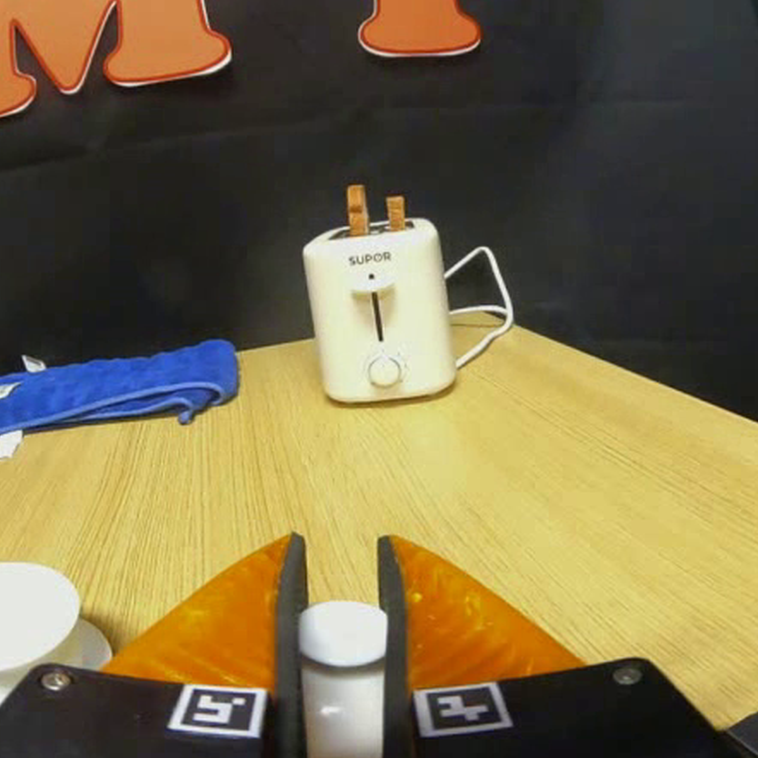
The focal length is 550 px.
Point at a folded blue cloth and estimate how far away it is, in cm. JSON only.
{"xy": [81, 390], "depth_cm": 55.9}
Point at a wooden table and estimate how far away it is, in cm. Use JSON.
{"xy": [604, 508], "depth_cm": 26.5}
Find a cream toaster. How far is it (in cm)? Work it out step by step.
Position in the image: (378, 312)
Endpoints: (310, 305), (445, 283)
Apparent span = sqrt((445 - 310)**2 + (305 - 283)**2) = 137 px
True span ~ 12.3 cm
Distance from the camera = focal length * true span / apparent span = 550 * 12.3 / 137 = 49.4 cm
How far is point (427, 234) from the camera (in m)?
0.477
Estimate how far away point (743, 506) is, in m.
0.222
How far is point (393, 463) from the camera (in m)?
0.374
